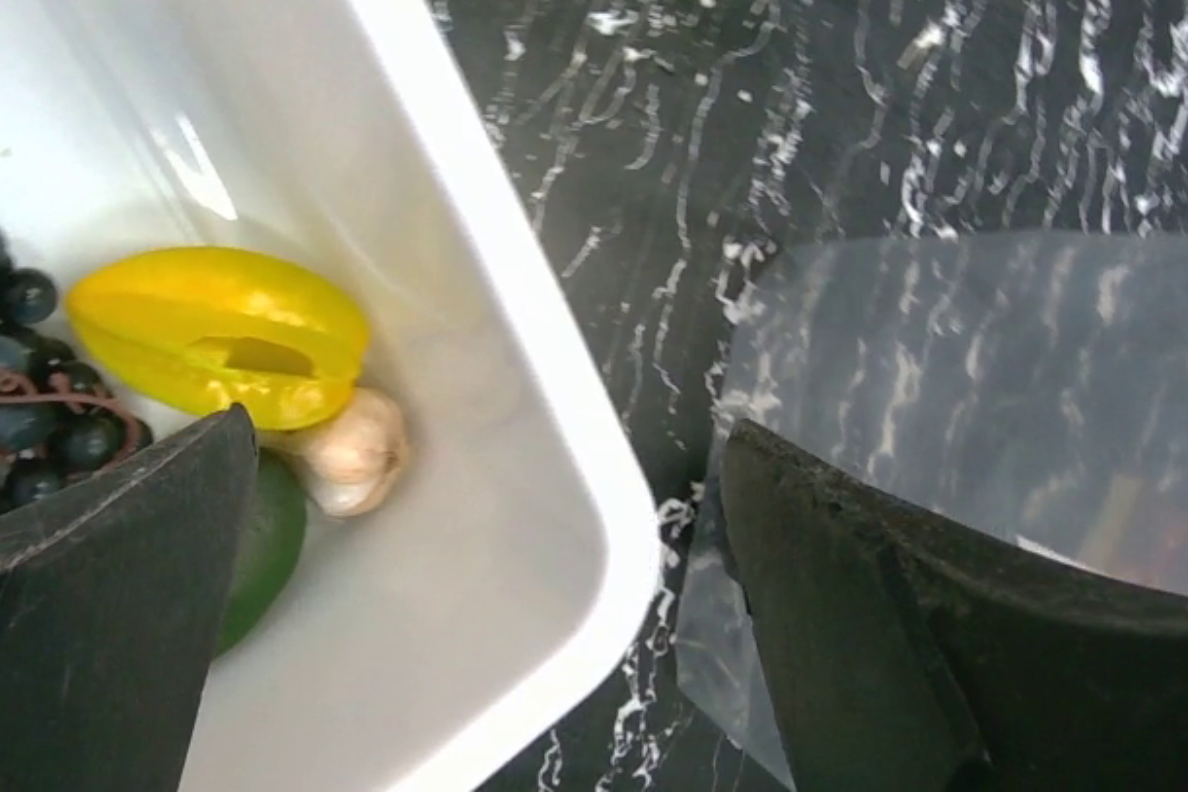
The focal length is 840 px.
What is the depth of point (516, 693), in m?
0.220
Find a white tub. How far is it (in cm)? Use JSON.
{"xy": [450, 627], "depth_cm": 25.1}
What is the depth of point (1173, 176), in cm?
55.2
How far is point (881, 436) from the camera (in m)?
0.469
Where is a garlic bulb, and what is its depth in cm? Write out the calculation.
Position in the image: (352, 452)
Endpoints: (304, 478), (405, 427)
Size in the image = sqrt((405 - 304)^2 + (478 - 427)^2) = 113 px
True size: about 4.0 cm
Depth = focal length * true size / size in the image = 840 * 4.0 / 113 = 29.7 cm
